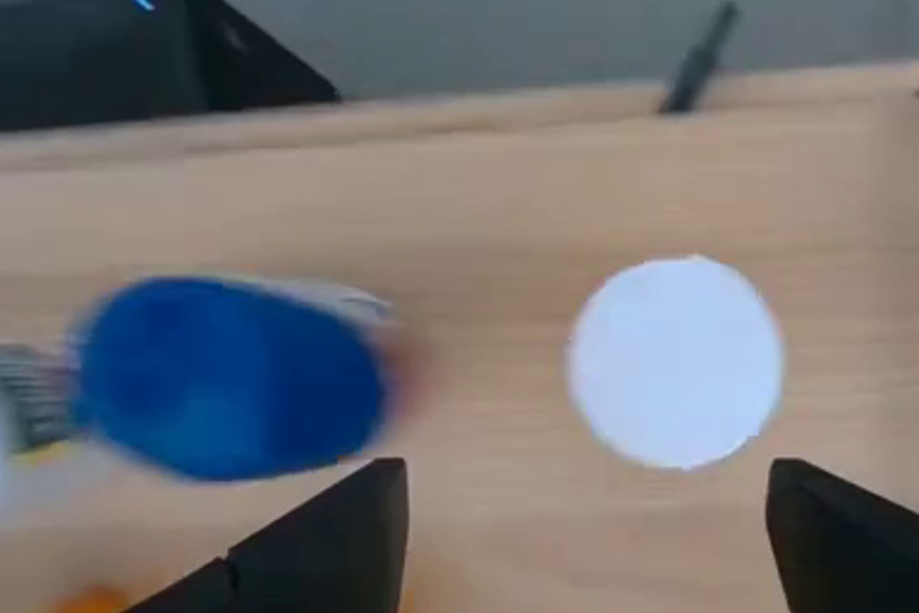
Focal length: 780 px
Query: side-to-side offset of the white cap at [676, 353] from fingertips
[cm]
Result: right by 2.3 cm
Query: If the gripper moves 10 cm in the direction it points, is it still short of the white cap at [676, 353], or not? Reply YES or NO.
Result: NO
